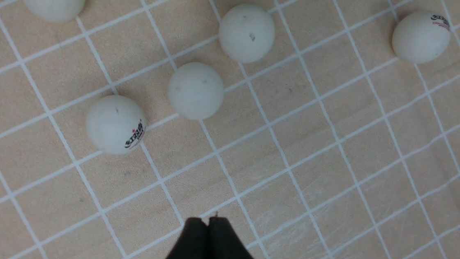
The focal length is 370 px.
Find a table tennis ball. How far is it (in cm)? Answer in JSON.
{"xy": [115, 120], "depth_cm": 23.3}
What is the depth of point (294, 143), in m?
0.299
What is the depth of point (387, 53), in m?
0.314
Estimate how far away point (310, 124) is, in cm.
30.1
